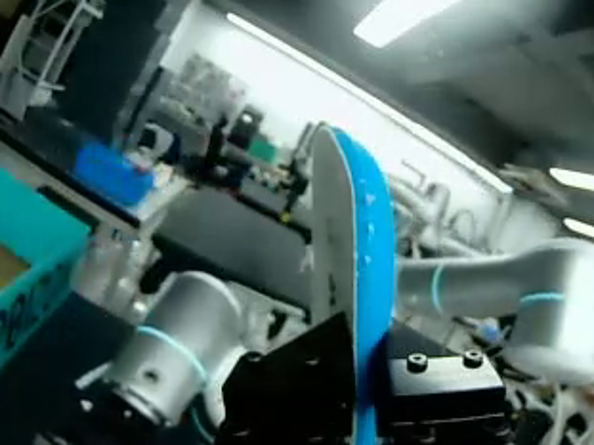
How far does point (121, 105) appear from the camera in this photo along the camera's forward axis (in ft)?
5.53

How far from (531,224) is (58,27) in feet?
21.58

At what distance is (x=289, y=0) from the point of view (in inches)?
179.97

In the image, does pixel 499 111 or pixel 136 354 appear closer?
pixel 136 354

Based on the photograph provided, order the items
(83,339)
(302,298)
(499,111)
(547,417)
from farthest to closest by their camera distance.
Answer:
(499,111) → (547,417) → (302,298) → (83,339)

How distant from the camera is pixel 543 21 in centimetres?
235.7

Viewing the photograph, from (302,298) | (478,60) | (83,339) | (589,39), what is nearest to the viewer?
(83,339)

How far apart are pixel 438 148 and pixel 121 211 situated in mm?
4466

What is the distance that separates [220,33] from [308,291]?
4.31m

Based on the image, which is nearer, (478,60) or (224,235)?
(224,235)

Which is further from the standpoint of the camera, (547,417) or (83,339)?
(547,417)

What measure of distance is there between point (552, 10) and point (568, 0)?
20.4 cm

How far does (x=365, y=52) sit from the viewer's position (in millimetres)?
4671

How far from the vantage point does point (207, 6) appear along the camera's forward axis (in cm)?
479.5

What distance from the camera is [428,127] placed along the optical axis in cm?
476.3

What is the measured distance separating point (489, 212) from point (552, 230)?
1.01 m

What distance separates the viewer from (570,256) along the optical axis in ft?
1.35

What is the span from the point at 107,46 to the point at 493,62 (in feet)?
10.46

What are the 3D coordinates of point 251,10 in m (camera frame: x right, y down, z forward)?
(-0.653, -2.609, 4.546)

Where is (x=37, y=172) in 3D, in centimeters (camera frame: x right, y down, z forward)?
(-109.9, -16.7, 143.1)

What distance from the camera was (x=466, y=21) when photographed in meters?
3.03

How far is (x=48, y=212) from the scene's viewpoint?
715 mm

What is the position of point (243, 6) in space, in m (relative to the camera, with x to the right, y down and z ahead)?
(-0.756, -2.662, 4.537)
